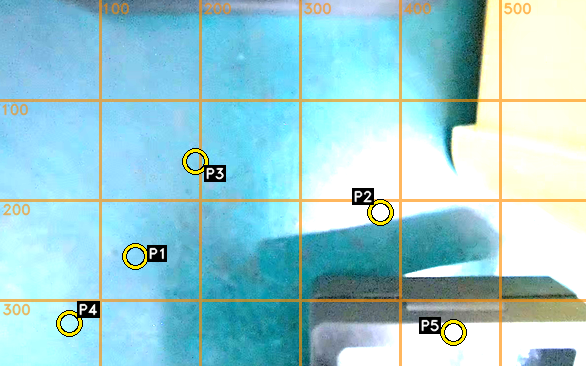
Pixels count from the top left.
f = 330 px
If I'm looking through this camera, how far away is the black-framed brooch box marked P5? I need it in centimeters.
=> 7.1
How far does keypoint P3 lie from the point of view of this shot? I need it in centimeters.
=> 7.8
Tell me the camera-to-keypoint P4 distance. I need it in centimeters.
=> 8.3
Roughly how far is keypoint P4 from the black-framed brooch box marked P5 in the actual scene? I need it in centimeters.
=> 9.0
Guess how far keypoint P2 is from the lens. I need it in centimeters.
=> 8.6
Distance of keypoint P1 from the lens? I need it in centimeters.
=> 8.1
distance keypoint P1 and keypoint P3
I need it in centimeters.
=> 2.6
